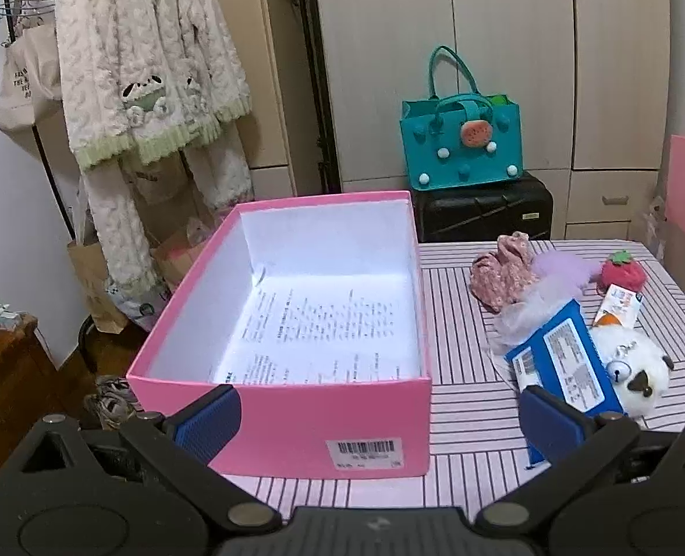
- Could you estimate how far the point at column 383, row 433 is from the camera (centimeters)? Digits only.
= 26
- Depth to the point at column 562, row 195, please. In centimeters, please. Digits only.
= 121
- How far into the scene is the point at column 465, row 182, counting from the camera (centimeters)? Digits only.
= 104
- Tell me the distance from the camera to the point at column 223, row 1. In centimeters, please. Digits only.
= 106
